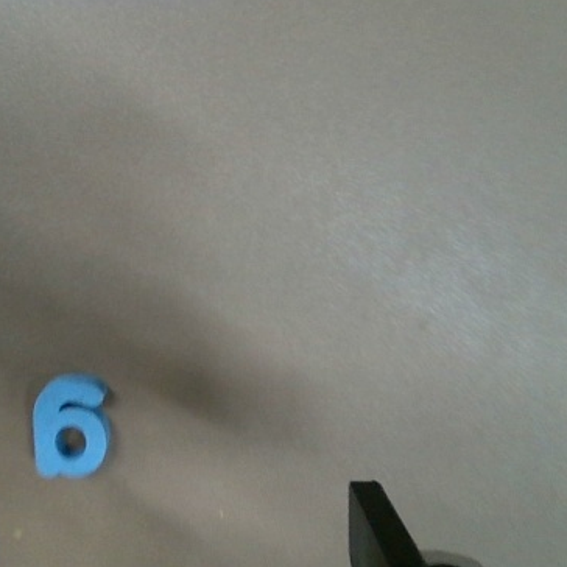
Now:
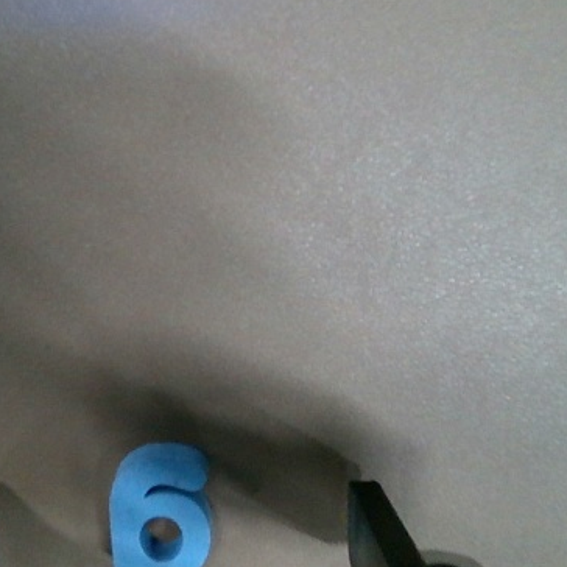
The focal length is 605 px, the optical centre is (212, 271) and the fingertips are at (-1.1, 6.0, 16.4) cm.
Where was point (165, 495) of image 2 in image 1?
[73, 410]
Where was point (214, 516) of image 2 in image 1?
[110, 426]
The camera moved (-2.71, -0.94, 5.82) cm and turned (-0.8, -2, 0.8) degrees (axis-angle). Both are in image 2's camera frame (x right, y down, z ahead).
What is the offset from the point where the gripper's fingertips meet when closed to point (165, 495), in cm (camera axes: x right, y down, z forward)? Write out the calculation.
In image 1: (73, 410)
Lens distortion: small
With the camera's turn undone = (73, 410) rotated by (0.8, 2, -0.8) degrees = (97, 402)
Disparity in y = 402 − 495 = -93 px
Pixels from centre = 402 − 271 = 131 px
Depth = (focal length × move down − pixels from centre × move ahead) / disparity = (605 × (-0.94) − 131 × 5.82) / (-93) = (-568.7 − 762.42) / (-93) = -1331.12 / (-93) = 14.3 cm
Right of the camera = (x − centre x) × depth / focal length = (165 − 212) × 14.3 / 605 = -1.1 cm
Down from the camera = (y − centre y) × depth / focal length = (495 − 271) × 14.3 / 605 = 5.3 cm
Offset = (right, down, depth) − fingertips = (-1.1, 5.3, 14.3) − (-1.1, 6.0, 16.4) = (0.0, -0.7, -2.1) cm
Would closing now pinch that exact spot? yes
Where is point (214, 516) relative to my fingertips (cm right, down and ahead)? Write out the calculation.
In image 1: (110, 426)
Lens distortion: small
With the camera's turn undone = (110, 426) rotated by (0.8, 2, -0.8) degrees = (134, 418)
Disparity in y = 418 − 516 = -98 px
Pixels from centre = 418 − 271 = 147 px
Depth = (focal length × move down − pixels from centre × move ahead) / disparity = (605 × (-0.94) − 147 × 5.82) / (-98) = (-568.7 − 855.54) / (-98) = -1424.24 / (-98) = 14.5 cm
Right of the camera = (x − centre x) × depth / focal length = (214 − 212) × 14.5 / 605 = 0.0 cm
Down from the camera = (y − centre y) × depth / focal length = (516 − 271) × 14.5 / 605 = 5.9 cm
Offset = (right, down, depth) − fingertips = (0.0, 5.9, 14.5) − (-1.1, 6.0, 16.4) = (1.1, -0.1, -1.9) cm
Would closing now pinch that exact spot? yes
